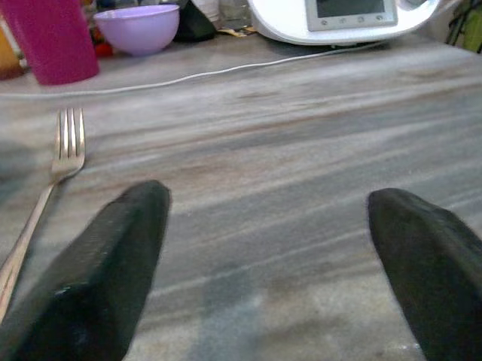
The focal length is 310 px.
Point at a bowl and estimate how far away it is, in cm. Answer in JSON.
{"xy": [139, 30], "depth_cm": 46.9}
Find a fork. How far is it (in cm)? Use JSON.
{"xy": [69, 147], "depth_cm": 23.3}
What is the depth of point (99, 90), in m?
0.376
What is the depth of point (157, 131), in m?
0.270
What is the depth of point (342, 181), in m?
0.195
